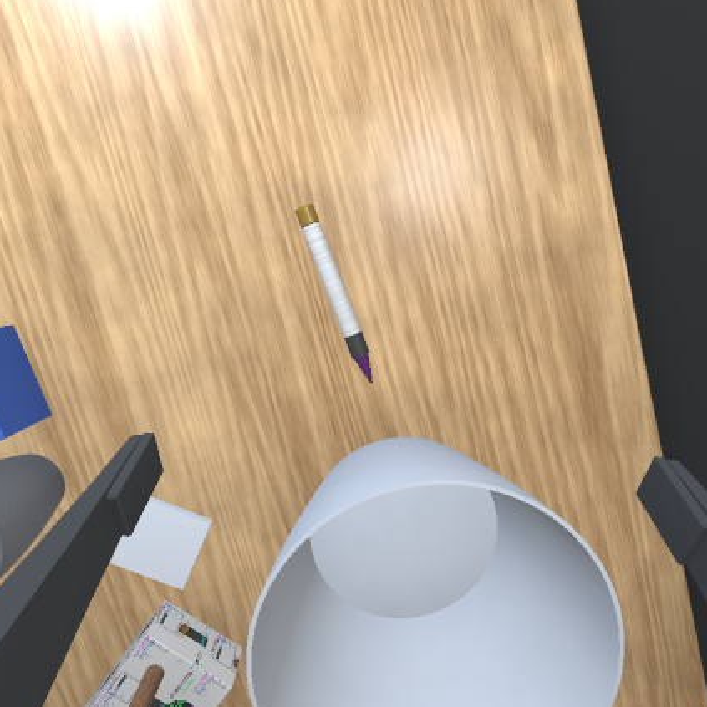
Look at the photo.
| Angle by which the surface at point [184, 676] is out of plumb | 90° |
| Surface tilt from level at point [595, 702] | 83° |
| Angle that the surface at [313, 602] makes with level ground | 78° |
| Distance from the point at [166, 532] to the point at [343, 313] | 23 cm |
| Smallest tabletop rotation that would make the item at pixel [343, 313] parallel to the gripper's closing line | 67° |
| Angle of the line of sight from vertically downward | 10° |
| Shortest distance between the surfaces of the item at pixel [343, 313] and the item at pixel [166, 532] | 17 cm |
